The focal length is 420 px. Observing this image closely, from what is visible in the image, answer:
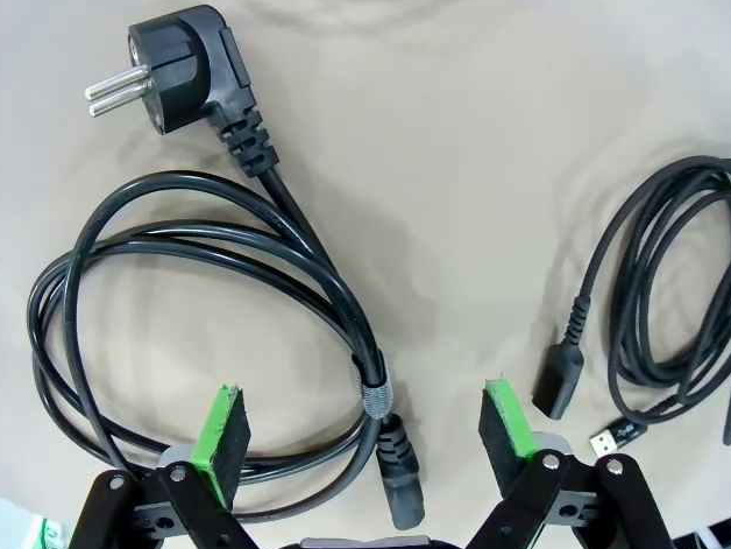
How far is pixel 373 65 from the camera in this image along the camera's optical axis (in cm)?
12.9

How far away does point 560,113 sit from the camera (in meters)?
0.139

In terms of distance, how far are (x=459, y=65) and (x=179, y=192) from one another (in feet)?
0.351

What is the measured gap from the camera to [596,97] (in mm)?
137

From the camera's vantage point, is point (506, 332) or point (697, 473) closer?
point (506, 332)

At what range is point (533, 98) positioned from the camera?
0.448 feet

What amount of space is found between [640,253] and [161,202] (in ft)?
0.613

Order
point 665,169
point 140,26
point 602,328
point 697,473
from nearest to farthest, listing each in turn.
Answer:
point 140,26 < point 665,169 < point 602,328 < point 697,473

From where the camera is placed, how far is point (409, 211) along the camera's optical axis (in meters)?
0.147

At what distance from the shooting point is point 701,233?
16.1 cm

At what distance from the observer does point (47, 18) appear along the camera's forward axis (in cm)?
10.7

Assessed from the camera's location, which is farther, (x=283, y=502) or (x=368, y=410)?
(x=283, y=502)

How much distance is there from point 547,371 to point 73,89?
8.70 inches

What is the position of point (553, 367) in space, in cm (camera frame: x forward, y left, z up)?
(16.3, -7.9, -3.9)

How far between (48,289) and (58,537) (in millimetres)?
483

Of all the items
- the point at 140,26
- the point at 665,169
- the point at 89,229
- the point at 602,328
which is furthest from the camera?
the point at 602,328

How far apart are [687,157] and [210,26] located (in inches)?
7.36

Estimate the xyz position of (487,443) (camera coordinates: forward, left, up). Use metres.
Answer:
(0.129, -0.041, -0.056)

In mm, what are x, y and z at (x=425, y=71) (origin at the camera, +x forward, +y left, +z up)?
(131, -20, 69)

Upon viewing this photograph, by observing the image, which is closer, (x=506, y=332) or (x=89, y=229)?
(x=89, y=229)

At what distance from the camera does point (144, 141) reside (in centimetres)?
13.0

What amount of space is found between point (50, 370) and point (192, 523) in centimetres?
12.1

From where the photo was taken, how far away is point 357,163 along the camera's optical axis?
0.140m
